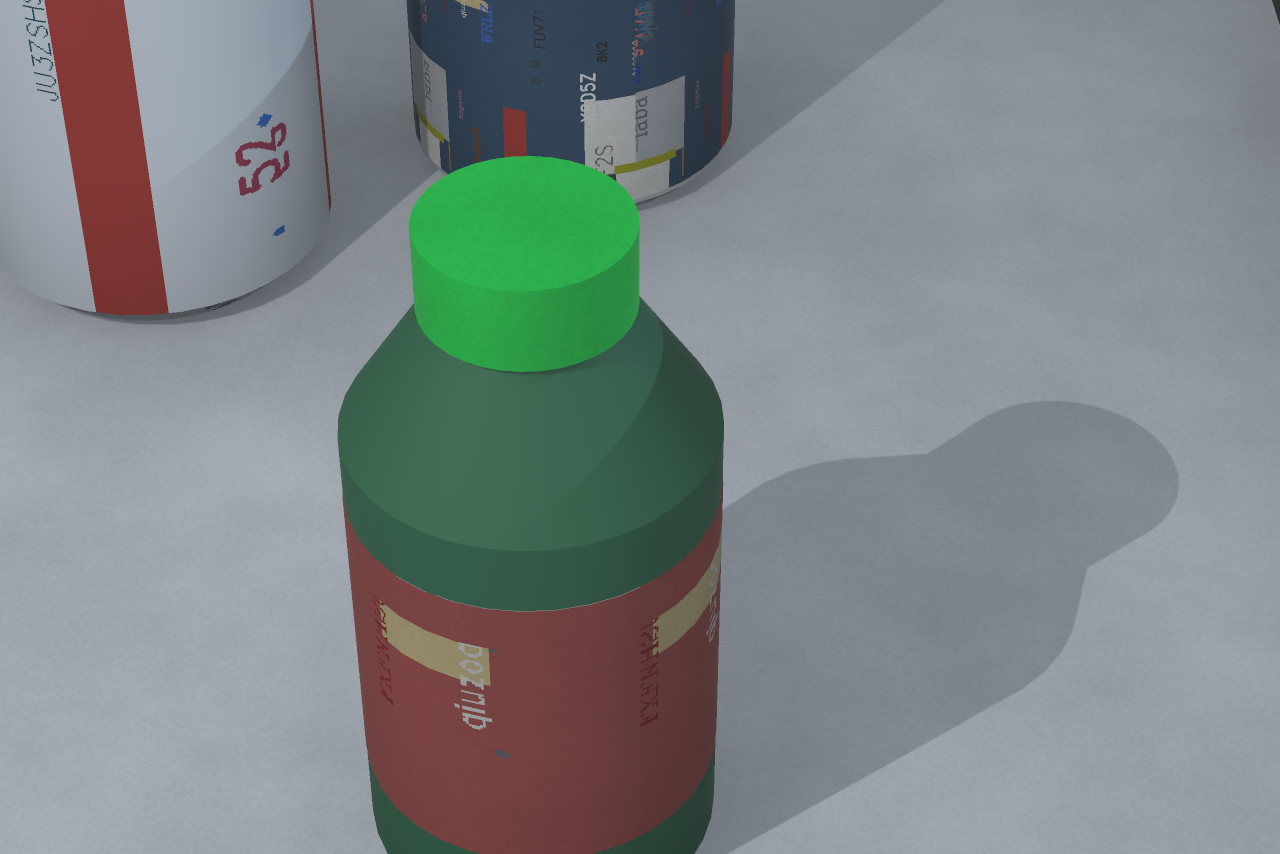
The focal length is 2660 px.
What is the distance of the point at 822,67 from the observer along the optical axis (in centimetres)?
57.7

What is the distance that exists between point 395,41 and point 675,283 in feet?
0.35

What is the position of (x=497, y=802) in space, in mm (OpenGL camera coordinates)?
(-20, -54, -380)

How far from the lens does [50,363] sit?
0.50 m

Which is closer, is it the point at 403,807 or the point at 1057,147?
the point at 403,807

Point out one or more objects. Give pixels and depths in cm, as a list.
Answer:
- bottle [534,533]: 34.7 cm

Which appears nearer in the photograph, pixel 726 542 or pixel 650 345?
pixel 650 345

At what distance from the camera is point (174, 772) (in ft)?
1.38

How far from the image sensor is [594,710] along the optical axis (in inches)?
14.52

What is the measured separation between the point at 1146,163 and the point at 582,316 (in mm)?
241

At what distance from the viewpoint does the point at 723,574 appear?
0.46 m

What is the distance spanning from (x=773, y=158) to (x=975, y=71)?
0.06 meters

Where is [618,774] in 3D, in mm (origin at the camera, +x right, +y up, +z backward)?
(-3, -50, -379)

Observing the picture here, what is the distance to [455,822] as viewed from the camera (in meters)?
0.39

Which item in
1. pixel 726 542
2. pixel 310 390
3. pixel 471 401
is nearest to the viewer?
pixel 471 401

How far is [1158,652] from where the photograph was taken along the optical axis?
0.44 metres

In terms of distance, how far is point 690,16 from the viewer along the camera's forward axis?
51.2 cm

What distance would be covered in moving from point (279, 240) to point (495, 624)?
168 millimetres
